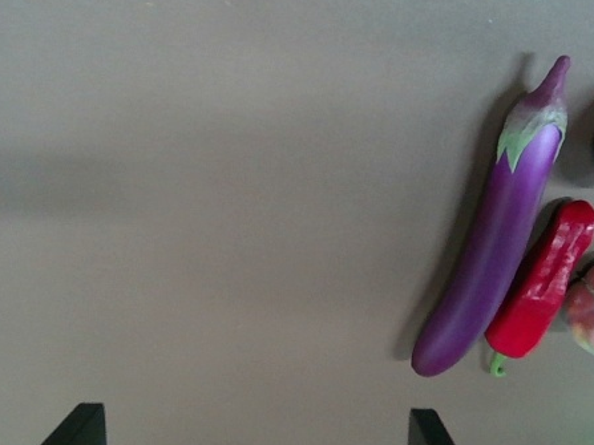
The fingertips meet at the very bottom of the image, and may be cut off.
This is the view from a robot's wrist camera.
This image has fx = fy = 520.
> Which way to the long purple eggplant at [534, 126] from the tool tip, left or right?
right
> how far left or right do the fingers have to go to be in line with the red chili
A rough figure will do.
right 19 cm
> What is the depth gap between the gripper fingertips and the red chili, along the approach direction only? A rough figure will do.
about 23 cm
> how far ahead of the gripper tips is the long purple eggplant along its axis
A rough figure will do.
about 16 cm
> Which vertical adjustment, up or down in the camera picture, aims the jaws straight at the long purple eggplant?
up
